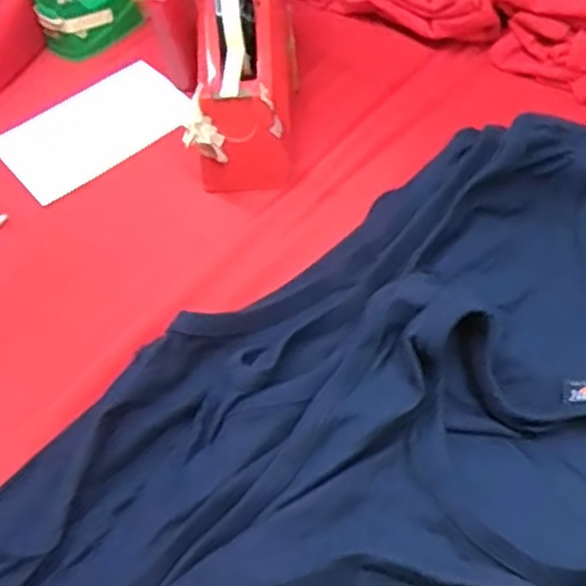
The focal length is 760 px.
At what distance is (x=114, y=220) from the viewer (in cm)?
65.7

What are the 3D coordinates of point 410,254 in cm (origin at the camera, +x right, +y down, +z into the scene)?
(8.2, -2.7, 52.5)

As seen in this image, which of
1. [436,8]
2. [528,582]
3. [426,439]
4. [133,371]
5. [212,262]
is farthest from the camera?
[436,8]

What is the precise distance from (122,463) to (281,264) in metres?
0.194

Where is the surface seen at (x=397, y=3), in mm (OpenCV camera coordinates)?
(101, -278, 722)

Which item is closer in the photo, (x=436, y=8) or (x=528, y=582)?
(x=528, y=582)

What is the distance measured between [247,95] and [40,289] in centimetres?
22.5

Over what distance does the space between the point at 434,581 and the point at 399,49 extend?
56.5 centimetres

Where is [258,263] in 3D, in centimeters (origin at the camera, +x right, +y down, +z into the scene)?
(-2.6, -2.3, 59.4)

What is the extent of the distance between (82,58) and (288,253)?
337 mm

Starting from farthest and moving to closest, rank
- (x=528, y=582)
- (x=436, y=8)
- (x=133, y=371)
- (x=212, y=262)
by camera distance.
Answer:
1. (x=436, y=8)
2. (x=212, y=262)
3. (x=133, y=371)
4. (x=528, y=582)

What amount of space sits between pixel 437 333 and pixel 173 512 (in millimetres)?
181

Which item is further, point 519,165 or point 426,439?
point 519,165

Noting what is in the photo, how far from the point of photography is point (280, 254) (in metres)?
0.598

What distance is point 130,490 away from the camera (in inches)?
18.63

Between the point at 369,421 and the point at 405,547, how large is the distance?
0.240 feet

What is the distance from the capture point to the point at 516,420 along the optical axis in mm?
441

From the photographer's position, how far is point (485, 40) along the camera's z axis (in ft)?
2.314

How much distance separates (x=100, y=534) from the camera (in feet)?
1.521

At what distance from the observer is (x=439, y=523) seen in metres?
0.416

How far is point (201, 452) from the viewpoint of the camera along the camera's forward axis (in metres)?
0.460

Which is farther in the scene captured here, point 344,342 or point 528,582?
point 344,342

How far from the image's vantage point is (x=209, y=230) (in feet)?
2.038
